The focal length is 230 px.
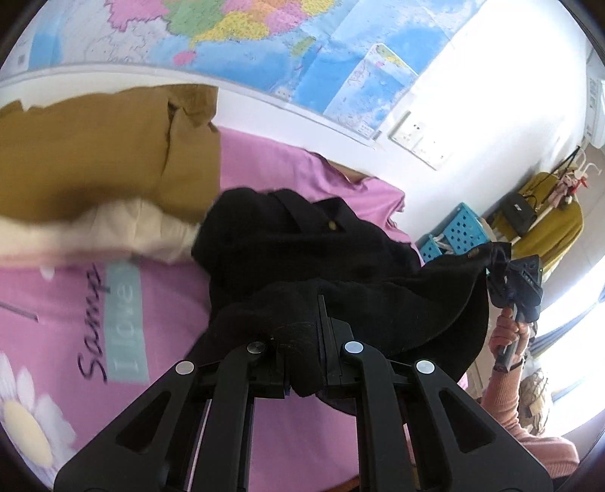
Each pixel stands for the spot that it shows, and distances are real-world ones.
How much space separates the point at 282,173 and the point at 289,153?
0.147 feet

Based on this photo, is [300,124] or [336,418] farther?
[300,124]

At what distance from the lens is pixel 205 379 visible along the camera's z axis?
0.220 feet

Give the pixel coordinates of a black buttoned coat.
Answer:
(303, 257)

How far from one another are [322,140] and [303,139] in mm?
44

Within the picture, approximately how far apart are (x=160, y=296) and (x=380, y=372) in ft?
0.827

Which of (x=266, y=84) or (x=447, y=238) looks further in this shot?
(x=447, y=238)

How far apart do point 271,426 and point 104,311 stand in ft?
0.748

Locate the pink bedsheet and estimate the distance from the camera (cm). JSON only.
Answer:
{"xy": [163, 299], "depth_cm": 23.1}

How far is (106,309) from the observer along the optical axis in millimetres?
185

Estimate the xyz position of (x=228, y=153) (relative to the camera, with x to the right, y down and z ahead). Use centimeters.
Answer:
(-13.6, -18.2, 40.1)

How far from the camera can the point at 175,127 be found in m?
0.232

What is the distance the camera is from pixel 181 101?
0.258m

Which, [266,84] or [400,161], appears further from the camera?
[400,161]

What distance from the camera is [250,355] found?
0.248ft

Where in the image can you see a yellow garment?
[545, 223]

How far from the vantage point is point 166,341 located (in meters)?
0.207

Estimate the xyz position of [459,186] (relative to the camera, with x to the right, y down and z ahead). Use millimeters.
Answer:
(580, -233, 682)

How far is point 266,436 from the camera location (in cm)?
19.6

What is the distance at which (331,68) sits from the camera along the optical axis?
32.0 centimetres
